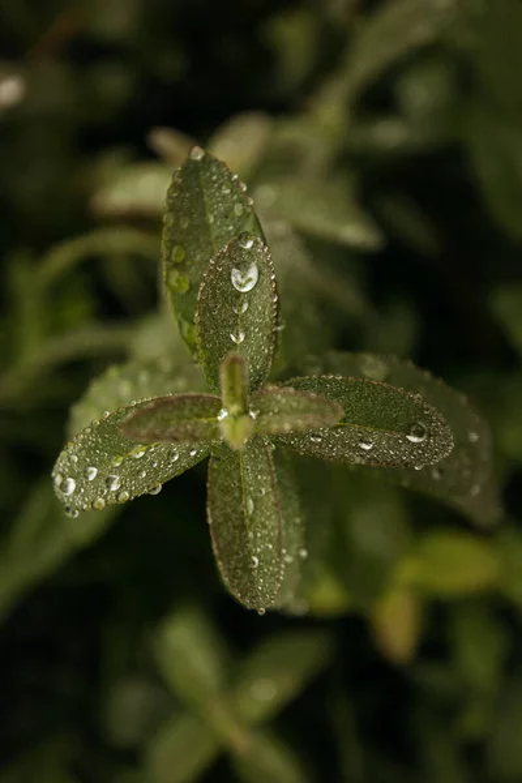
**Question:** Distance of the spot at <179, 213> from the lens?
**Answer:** Approximately 0.184 m.

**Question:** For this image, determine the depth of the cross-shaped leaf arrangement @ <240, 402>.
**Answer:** I'd estimate 0.163 m.

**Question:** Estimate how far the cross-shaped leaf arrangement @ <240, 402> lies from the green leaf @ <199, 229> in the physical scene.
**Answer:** I get 0.034 m.

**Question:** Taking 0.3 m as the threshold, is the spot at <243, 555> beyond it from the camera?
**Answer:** No

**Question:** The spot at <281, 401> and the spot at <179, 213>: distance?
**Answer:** Around 0.038 m, point to point.

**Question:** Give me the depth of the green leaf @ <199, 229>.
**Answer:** Depth: 0.185 m.

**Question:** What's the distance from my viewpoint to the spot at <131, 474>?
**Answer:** It's 0.168 m away.

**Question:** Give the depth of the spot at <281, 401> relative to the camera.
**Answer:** Around 0.162 m.

